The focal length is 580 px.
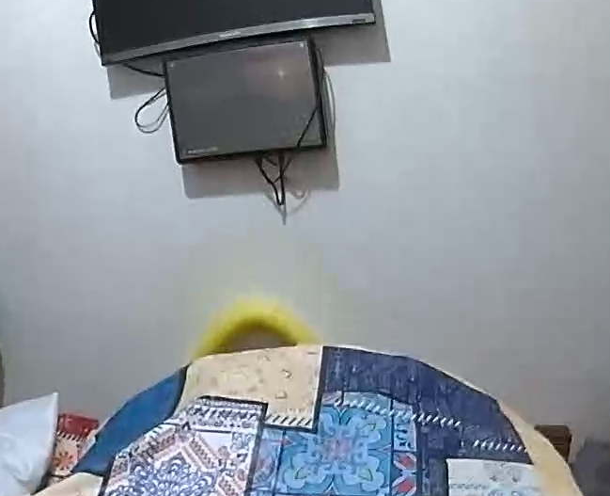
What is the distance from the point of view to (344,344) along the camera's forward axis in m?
1.576

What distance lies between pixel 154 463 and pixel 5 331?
1.351 m

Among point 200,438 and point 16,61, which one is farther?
point 16,61

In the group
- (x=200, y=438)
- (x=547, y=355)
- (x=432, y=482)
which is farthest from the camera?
(x=547, y=355)

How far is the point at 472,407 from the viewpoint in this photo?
76.6cm

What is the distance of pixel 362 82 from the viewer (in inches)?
57.43

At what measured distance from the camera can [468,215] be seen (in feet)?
4.837

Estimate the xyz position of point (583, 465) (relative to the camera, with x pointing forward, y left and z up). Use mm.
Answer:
(1314, -747, -494)

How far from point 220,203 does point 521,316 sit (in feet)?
2.811

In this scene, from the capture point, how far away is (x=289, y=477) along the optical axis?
626 mm

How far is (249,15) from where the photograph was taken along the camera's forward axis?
1394mm

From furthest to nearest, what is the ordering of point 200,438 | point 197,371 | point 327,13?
point 327,13, point 197,371, point 200,438

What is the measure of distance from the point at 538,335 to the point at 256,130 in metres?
0.902

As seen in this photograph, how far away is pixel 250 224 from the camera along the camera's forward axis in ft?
5.125

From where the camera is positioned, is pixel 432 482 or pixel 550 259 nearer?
pixel 432 482

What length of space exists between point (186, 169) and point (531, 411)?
116.1 centimetres

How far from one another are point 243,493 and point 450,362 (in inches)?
41.10

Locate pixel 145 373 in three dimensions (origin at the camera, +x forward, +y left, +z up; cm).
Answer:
(167.4, 47.9, -37.2)

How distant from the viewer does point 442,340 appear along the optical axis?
1.536 metres

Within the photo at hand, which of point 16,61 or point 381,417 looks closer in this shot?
point 381,417

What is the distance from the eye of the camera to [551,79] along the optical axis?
1.384 m

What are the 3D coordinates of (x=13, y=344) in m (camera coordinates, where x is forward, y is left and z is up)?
(1.723, 0.951, -0.292)

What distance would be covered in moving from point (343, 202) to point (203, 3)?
2.053 feet
